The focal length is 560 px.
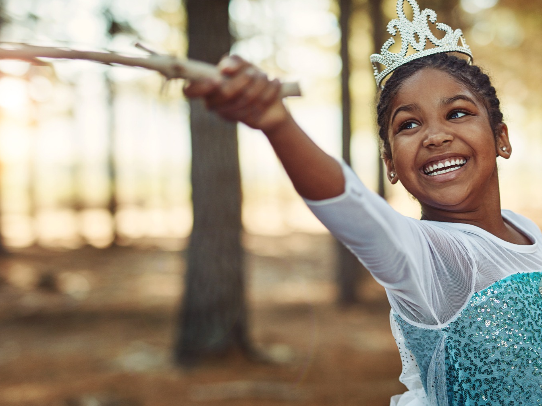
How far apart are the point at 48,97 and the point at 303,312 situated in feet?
42.0

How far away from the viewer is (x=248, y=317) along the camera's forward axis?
6991 mm

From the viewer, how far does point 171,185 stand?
45143mm

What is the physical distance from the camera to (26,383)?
21.1 ft

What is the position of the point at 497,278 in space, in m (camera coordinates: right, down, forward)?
(0.61, 0.20, 1.46)

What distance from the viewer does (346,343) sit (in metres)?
7.50

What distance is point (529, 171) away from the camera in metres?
45.7

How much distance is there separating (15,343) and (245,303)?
12.2 feet

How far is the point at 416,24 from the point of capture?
1.68m

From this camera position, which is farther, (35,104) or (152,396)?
(35,104)

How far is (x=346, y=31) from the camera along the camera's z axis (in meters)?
9.21

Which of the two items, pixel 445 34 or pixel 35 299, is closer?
pixel 445 34

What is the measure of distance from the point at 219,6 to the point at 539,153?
37.1 meters

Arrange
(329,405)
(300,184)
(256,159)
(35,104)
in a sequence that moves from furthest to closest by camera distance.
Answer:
(256,159), (35,104), (329,405), (300,184)

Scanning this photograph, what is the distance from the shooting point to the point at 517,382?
146 centimetres

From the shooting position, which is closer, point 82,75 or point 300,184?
point 300,184

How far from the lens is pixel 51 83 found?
17.8 meters

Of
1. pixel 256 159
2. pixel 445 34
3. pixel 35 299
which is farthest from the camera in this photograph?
pixel 256 159

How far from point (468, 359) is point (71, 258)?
17.6 metres

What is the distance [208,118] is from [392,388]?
3604 millimetres

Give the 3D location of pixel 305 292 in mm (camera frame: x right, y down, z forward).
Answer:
(749, 1911, 11945)

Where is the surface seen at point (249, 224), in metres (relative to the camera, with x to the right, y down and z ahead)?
(-1.04, 1.09, 28.25)

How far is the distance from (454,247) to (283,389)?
15.7 feet
